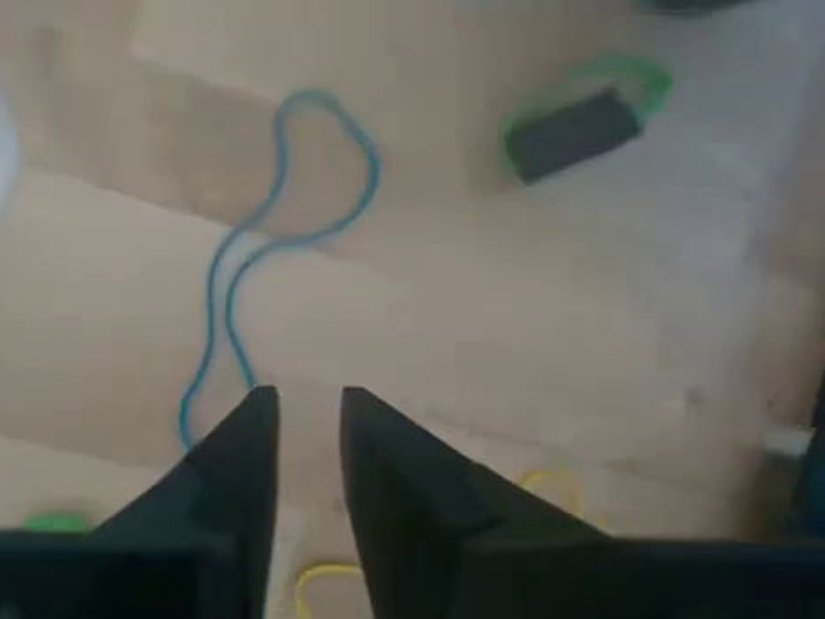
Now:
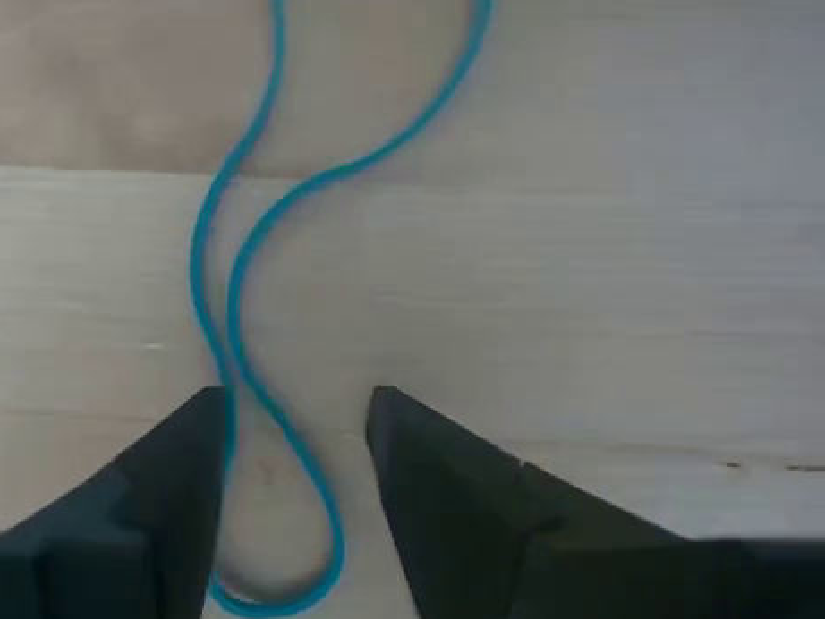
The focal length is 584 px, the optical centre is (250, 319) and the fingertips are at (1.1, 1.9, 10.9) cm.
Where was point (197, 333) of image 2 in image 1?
[204, 318]
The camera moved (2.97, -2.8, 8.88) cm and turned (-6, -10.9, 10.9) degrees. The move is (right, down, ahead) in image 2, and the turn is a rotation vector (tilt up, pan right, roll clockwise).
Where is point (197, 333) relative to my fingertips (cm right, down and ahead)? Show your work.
In image 1: (204, 318)
Lens distortion: small
Corrected for the turn = (204, 318) rotated by (6, 10.9, -10.9) degrees = (310, 255)
Shift in x = 310 − 197 = 113 px
Pixels from centre = 310 − 250 = 60 px
Depth = (focal length × move right − pixels from centre × move ahead) ÷ shift = (584 × 2.97 − 60 × 8.88) ÷ 113 = (1734.48 − 532.8) ÷ 113 = 1201.68 ÷ 113 = 10.6 cm
Right of the camera = (x − centre x) × depth ÷ focal length = (197 − 250) × 10.6 ÷ 584 = -1.0 cm
Down from the camera = (y − centre y) × depth ÷ focal length = (333 − 319) × 10.6 ÷ 584 = 0.3 cm
From the fingertips = (right, down, depth) − fingertips = (-1.0, 0.3, 10.6) − (1.1, 1.9, 10.9) = (-2.1, -1.6, -0.3) cm
If I closed now, would that point be between the fingertips? maybe
